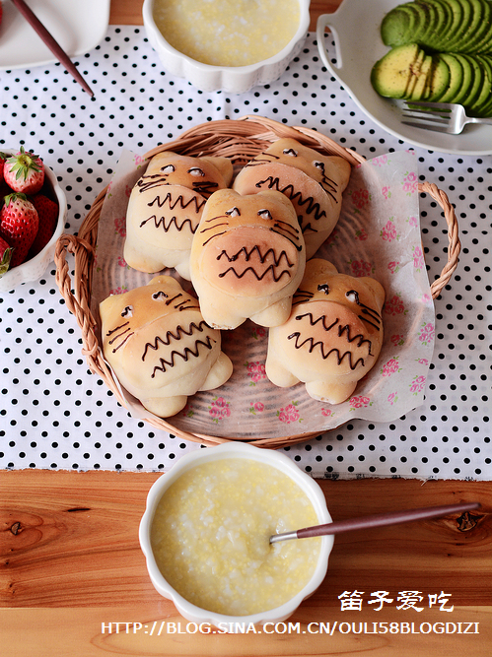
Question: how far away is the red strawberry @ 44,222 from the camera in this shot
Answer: About 23.1 inches.

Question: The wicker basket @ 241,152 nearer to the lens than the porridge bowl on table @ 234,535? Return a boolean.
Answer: False

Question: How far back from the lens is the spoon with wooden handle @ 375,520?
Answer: About 18.5 inches.

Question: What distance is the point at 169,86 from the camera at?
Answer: About 26.6 inches.

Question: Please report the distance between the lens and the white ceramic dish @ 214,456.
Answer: About 21.2 inches.

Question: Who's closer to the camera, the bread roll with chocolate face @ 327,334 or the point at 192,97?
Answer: The bread roll with chocolate face @ 327,334.

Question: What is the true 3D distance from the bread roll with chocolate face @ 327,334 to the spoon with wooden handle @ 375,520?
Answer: About 5.5 inches.

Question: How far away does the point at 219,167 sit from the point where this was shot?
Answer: About 23.8 inches.

